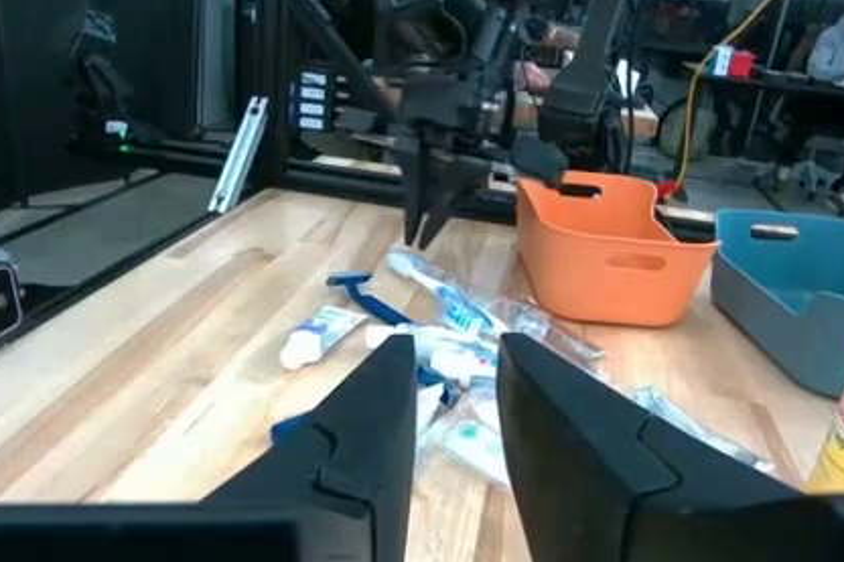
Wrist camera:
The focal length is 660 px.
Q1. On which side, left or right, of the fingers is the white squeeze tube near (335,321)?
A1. Left, that's it.

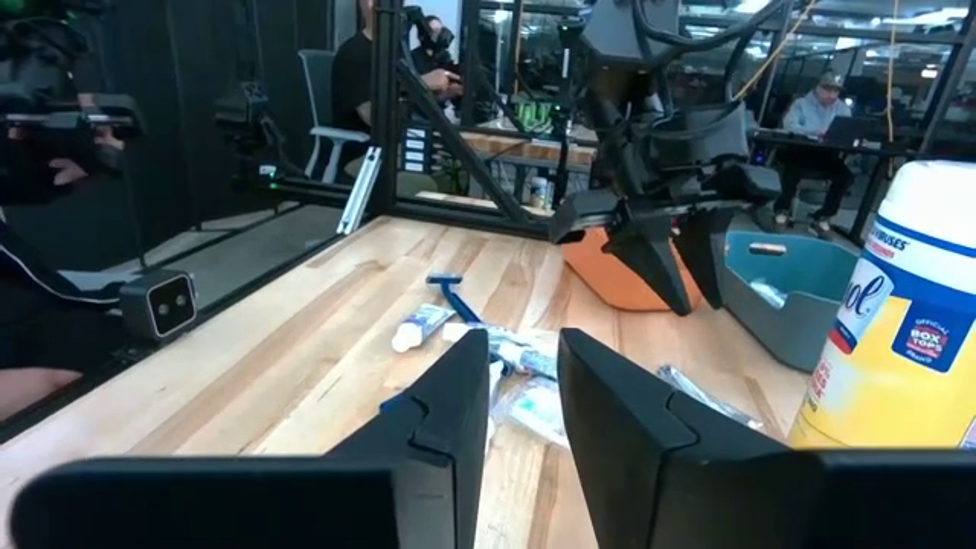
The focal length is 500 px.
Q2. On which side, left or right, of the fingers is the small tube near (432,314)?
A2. Left, that's it.

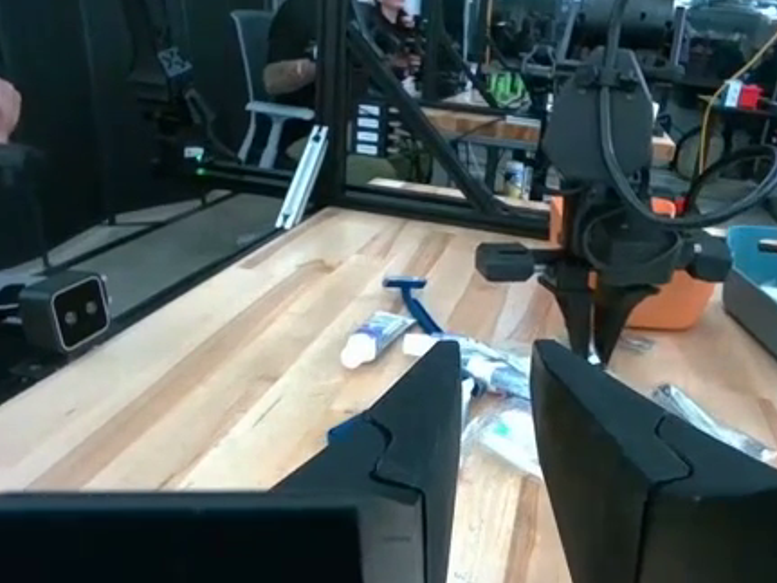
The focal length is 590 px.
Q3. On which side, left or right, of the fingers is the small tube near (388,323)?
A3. Left, that's it.

